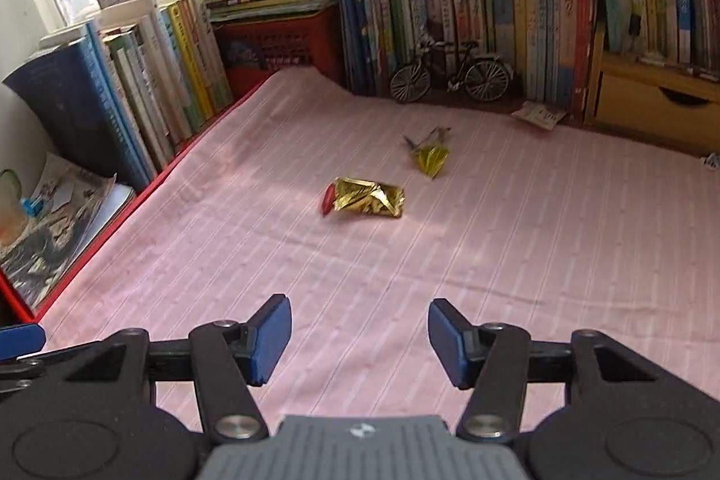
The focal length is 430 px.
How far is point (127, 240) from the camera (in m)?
0.44
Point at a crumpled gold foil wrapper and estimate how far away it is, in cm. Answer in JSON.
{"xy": [368, 198], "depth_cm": 44.4}
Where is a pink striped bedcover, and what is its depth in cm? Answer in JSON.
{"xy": [539, 250], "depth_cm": 38.1}
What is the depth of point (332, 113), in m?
0.61
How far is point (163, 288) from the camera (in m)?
0.43
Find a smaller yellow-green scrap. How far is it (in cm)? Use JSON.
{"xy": [430, 159], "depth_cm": 47.6}
